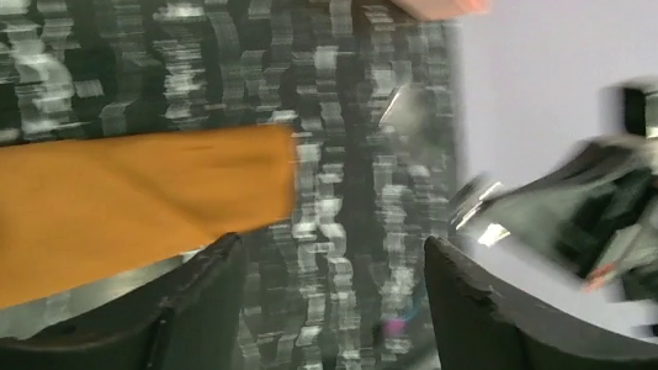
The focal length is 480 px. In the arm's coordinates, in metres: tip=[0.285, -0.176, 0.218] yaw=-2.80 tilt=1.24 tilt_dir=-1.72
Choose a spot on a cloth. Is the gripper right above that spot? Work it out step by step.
Cloth: pixel (51, 217)
Where the gripper would land: (58, 243)
Gap right in the picture ~ -0.006 m
Gap up in the picture ~ 0.014 m
Picture right, in the arm's axes = (cos(yaw), sin(yaw)) = (cos(-2.80), sin(-2.80)) = (-0.942, -0.335)
Picture up, in the arm's axes = (-sin(yaw), cos(yaw)) = (0.335, -0.942)
Move = gap right * picture right + gap up * picture up = -0.006 * (-0.942, -0.335) + 0.014 * (0.335, -0.942) = (0.010, -0.011) m
Target = tip + move = (0.285, -0.176) + (0.010, -0.011) = (0.295, -0.187) m
Length of the move = sqrt(0.010**2 + (-0.011)**2) = 0.015 m
Lined up (within 0.02 m)? 0.015 < 0.02, so yes
